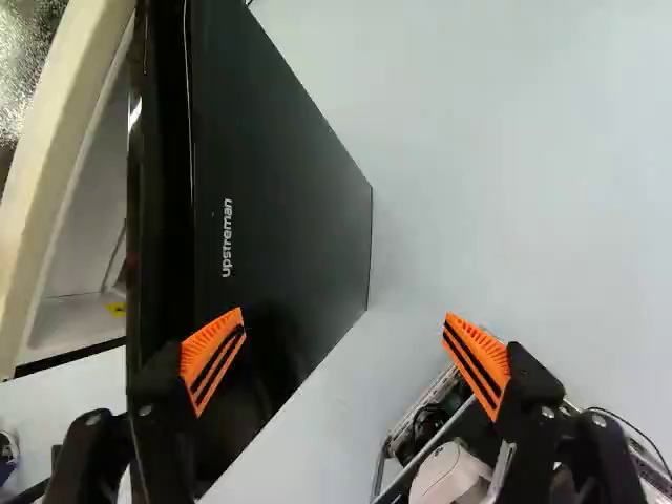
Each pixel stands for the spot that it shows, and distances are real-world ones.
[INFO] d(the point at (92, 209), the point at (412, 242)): 31.8 inches.
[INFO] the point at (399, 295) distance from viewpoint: 35.8 inches.
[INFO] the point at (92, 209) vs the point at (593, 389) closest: The point at (92, 209).
